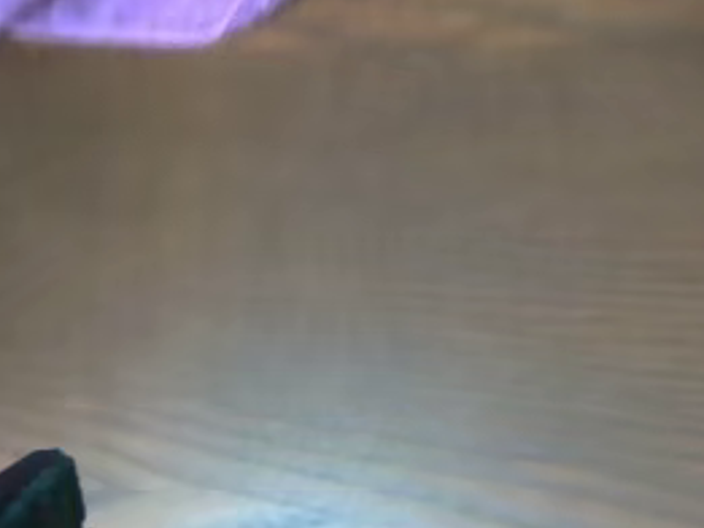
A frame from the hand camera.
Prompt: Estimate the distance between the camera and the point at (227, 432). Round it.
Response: ~34 cm

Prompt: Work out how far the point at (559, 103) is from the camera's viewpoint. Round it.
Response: ~32 cm

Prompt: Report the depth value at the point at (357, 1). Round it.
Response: ~35 cm

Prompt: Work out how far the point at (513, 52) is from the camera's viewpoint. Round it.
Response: ~32 cm

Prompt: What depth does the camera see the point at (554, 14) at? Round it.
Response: ~32 cm

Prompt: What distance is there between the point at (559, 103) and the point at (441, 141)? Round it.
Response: ~5 cm

